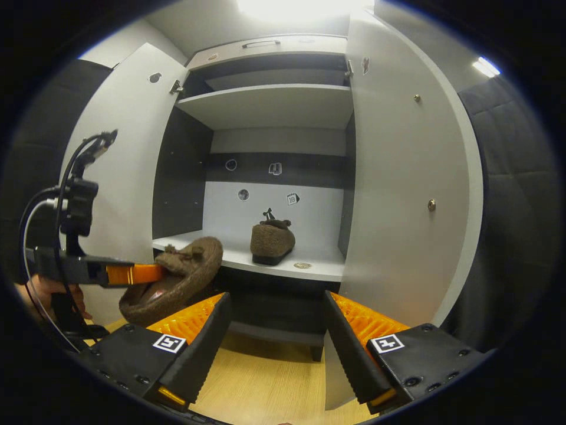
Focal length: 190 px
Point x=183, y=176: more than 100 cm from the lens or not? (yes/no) no
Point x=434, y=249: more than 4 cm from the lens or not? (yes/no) yes
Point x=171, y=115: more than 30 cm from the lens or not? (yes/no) yes
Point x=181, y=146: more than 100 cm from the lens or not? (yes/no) no
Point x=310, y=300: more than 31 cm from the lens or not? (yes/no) yes
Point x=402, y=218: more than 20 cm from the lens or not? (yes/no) no
